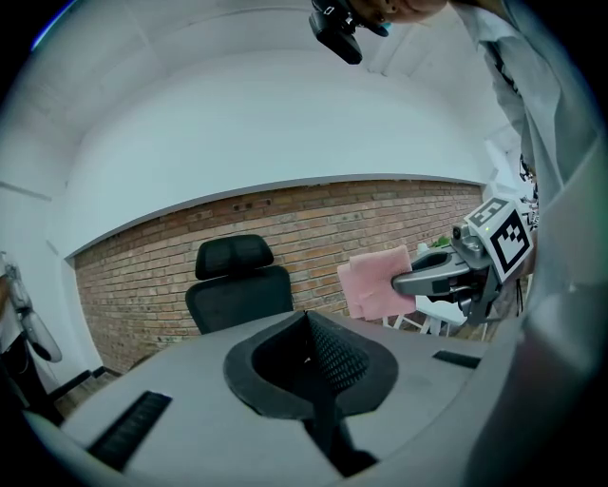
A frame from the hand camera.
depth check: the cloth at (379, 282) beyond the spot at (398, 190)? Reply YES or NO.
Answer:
NO.
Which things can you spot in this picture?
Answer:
I can see a black office chair, a brick wall, a pink cloth held by a gripper, a black-and-white square marker, a pale tabletop and part of a person.
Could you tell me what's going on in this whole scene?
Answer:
This is a fisheye view of a room with a white upper wall and a band of brick below it. A gripper with a black-and-white marker on it holds a pink cloth on the right, near a person in light clothing. A pale surface and dark gripper parts fill the foreground, with a black office chair behind.
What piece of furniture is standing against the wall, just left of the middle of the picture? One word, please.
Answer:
Chair
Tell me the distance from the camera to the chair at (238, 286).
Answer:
68.2 cm.
